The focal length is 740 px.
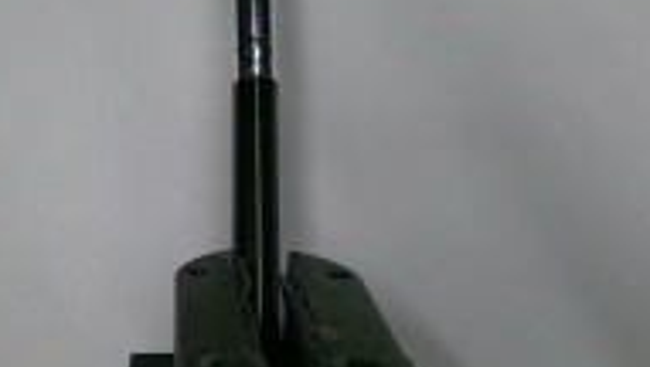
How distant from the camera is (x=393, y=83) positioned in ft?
0.46

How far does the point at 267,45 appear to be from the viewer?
0.12 meters

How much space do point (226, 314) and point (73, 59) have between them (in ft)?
0.26

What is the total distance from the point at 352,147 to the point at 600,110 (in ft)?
0.14

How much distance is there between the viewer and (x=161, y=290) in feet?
0.40

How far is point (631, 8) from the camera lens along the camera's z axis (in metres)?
0.15

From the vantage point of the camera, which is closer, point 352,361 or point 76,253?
point 352,361

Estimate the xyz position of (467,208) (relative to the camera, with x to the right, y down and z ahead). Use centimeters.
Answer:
(2.3, 0.5, 13.2)

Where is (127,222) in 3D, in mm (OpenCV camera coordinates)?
(-35, 7, 126)

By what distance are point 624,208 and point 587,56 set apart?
0.03 meters

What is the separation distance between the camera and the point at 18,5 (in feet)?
0.46

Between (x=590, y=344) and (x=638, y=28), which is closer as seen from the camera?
(x=590, y=344)

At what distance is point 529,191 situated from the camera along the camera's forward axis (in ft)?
0.44

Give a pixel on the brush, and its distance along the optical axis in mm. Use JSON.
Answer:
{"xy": [250, 90], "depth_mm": 112}

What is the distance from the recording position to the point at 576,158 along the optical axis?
0.450ft

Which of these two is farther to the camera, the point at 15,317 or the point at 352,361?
the point at 15,317

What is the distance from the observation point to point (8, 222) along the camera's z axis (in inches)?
4.90

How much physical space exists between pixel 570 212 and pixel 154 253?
70mm
